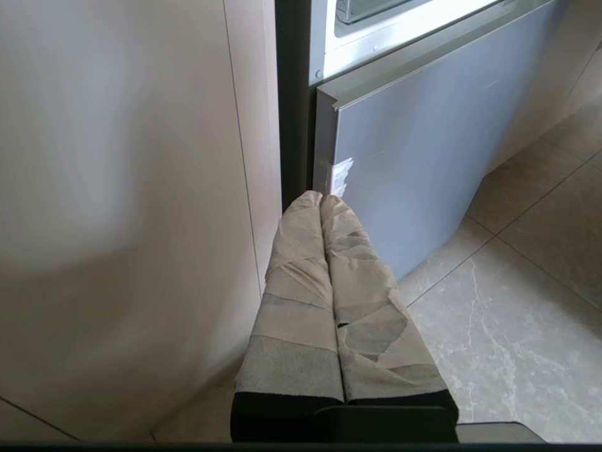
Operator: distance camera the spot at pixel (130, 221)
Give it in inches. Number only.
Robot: 20.6
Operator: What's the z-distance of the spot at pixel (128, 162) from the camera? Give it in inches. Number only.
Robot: 18.3
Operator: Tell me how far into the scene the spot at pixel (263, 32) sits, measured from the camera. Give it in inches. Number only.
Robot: 19.0
